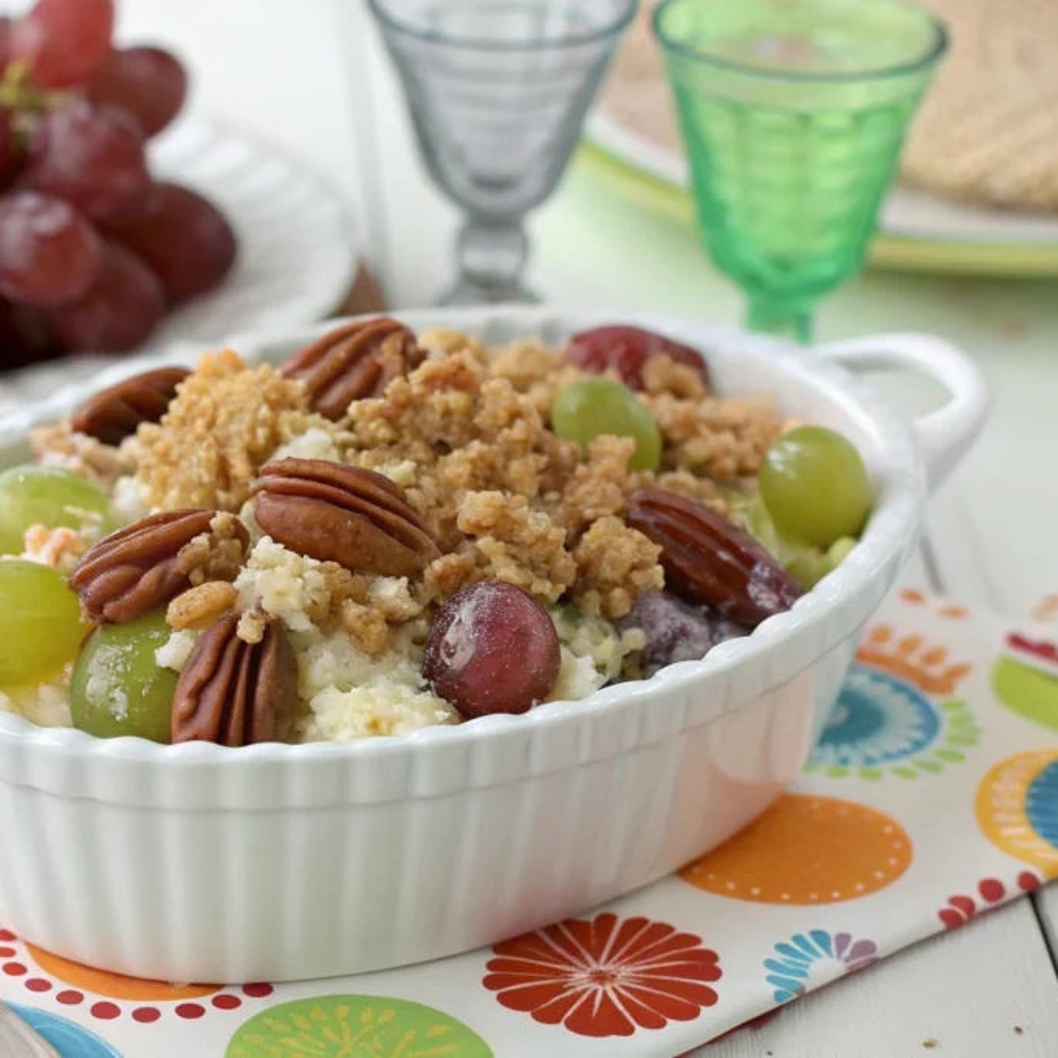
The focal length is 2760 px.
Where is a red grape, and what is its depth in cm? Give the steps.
Position in the image: (628, 352)
Edge pixels: (566, 347), (702, 357)
Size in the image = sqrt((702 - 566)^2 + (357 - 347)^2) = 136 px
Physical size: about 2.4 cm
Depth = focal length * physical size / size in the image = 2760 * 2.4 / 136 = 48.7 cm
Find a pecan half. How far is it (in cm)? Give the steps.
Position in the image: (343, 518)
Edge pixels: (253, 482), (437, 553)
Size in the image = sqrt((437 - 253)^2 + (553 - 482)^2) = 197 px
Physical size: about 3.0 cm
Depth = focal length * physical size / size in the image = 2760 * 3.0 / 197 = 42.0 cm
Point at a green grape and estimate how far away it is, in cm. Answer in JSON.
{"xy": [10, 623], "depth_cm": 42.3}
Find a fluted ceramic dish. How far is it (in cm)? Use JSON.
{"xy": [406, 793], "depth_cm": 39.7}
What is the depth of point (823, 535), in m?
0.46
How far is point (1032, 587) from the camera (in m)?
0.55
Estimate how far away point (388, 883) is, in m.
0.41
